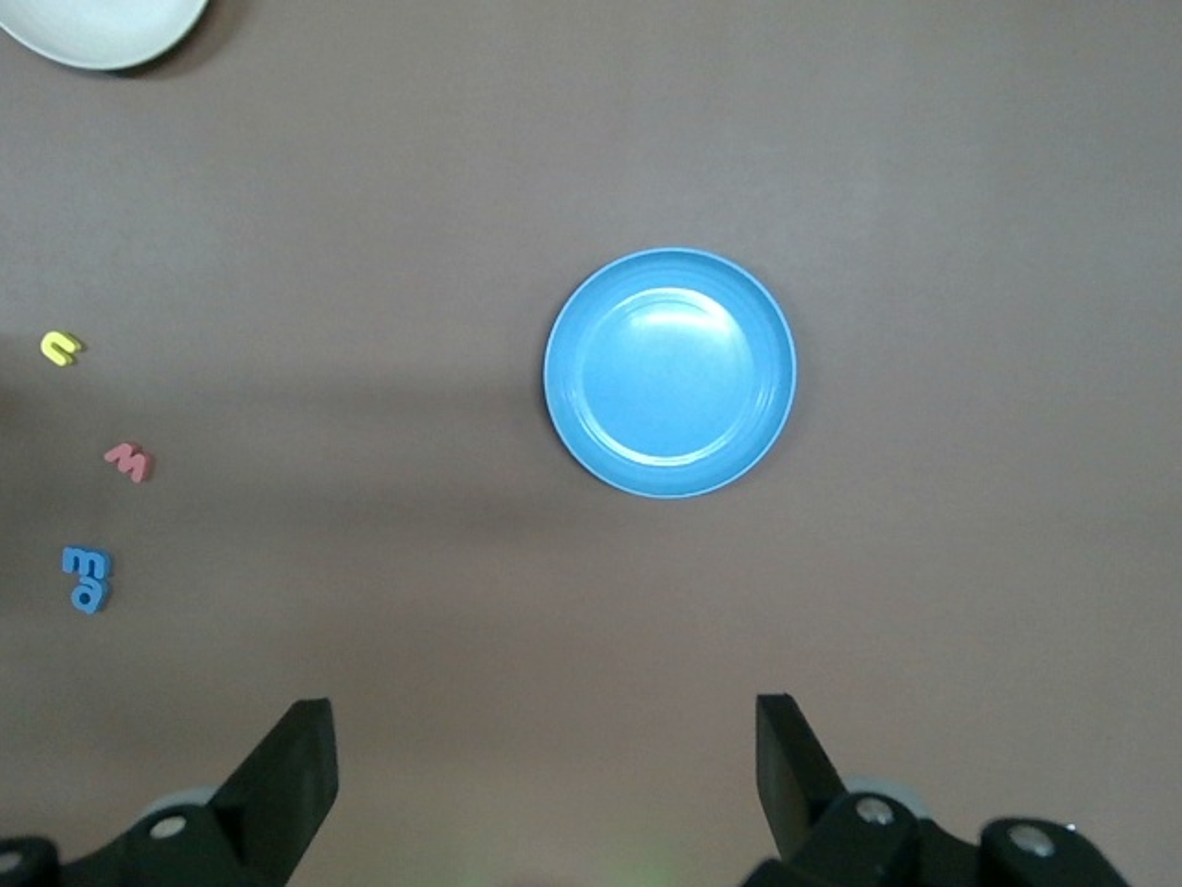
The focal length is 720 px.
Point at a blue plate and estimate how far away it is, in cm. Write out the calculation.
Position in the image: (671, 355)
Opposite edges: (543, 372), (795, 372)
Size in pixels = 795 - 543 = 252 px
Actual size ≈ 19.8 cm
Distance from the camera = focal length · actual size / size in pixels = 720 · 19.8 / 252 = 56.6 cm
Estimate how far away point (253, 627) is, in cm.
63.7
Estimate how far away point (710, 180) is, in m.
0.553
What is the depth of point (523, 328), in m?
0.579
